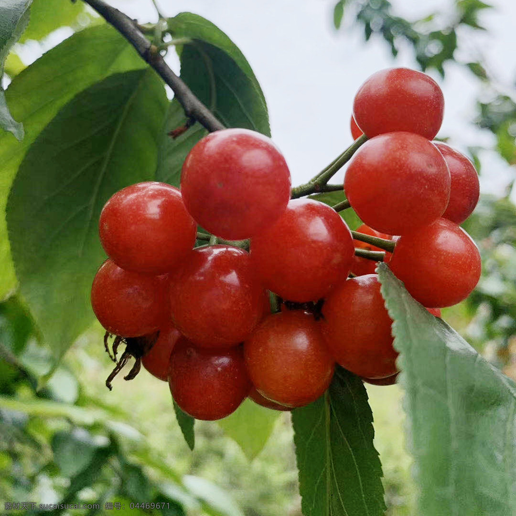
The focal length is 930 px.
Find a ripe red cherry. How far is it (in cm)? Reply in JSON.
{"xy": [235, 182], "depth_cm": 15.3}
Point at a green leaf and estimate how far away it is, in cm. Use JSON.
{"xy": [79, 194], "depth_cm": 22.9}
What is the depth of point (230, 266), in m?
0.164
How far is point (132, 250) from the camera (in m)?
0.162
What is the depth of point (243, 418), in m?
0.234
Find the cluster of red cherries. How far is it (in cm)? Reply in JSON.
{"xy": [286, 257], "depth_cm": 15.9}
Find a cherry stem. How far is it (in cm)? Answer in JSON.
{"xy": [327, 171], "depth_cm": 17.4}
